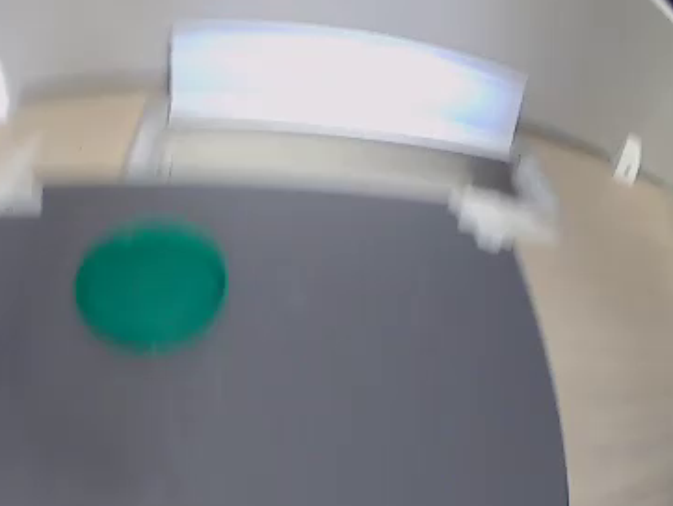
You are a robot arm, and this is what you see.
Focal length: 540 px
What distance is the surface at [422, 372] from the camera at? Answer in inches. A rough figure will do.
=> about 11in
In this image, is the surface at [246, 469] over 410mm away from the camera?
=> no
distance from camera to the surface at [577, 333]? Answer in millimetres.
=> about 319mm
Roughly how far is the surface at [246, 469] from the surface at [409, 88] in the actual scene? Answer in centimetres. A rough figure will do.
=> about 34cm
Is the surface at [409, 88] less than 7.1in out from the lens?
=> no
